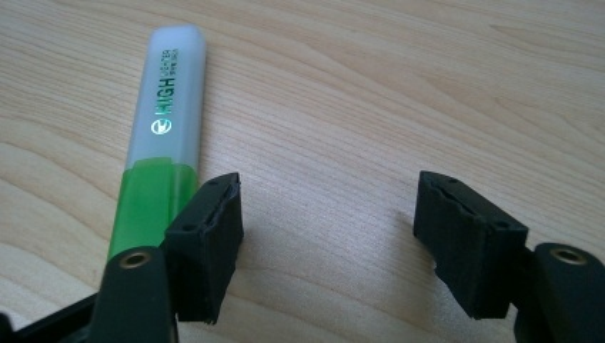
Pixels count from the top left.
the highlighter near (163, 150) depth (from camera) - 11 centimeters
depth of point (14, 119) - 13 centimeters
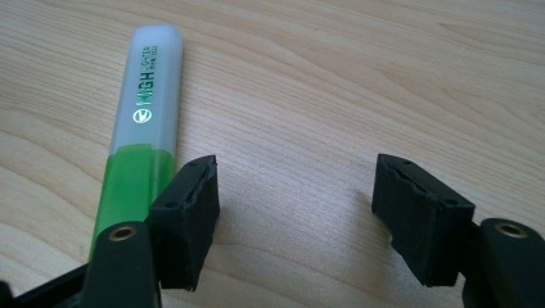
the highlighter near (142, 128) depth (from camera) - 11 centimeters
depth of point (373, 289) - 9 centimeters
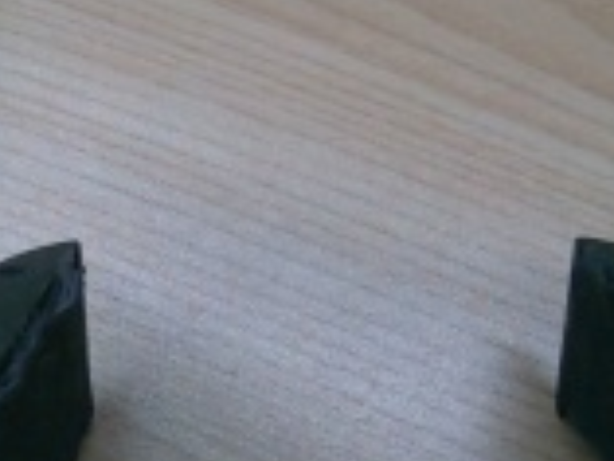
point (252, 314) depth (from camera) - 11 centimeters
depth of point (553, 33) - 14 centimeters
